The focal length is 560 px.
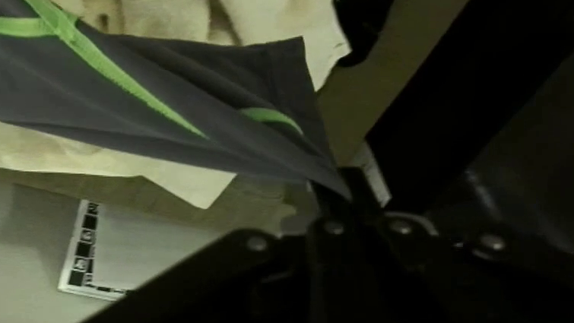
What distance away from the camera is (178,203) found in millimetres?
725

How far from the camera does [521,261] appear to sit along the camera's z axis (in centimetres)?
12.0

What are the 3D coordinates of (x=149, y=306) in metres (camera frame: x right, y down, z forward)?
(-0.025, 0.026, 0.099)

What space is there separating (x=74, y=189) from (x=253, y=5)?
369mm

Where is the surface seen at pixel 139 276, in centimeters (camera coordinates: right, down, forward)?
(-19.5, 15.1, 72.1)

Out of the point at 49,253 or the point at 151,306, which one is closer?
the point at 151,306

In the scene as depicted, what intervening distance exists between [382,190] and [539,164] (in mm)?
208

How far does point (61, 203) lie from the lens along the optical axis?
772mm

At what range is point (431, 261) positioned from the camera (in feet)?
0.367

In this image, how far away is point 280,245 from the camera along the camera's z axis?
0.126 metres

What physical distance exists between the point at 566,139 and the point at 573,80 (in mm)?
91

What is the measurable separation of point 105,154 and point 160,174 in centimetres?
11.0

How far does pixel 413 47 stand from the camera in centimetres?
77.5

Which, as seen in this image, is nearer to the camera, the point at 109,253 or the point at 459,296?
the point at 459,296

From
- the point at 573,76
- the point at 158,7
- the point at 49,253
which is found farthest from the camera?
the point at 49,253

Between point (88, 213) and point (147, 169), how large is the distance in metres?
0.273

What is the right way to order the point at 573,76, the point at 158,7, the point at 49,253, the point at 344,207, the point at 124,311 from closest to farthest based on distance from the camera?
1. the point at 124,311
2. the point at 344,207
3. the point at 158,7
4. the point at 573,76
5. the point at 49,253

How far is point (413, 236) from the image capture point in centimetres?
12.8

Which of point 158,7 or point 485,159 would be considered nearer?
point 158,7

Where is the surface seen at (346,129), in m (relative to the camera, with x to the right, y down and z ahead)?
(0.088, -0.049, 0.853)

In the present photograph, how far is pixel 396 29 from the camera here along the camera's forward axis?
75.1cm

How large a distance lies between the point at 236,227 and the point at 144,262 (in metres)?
0.131

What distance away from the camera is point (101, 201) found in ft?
2.322
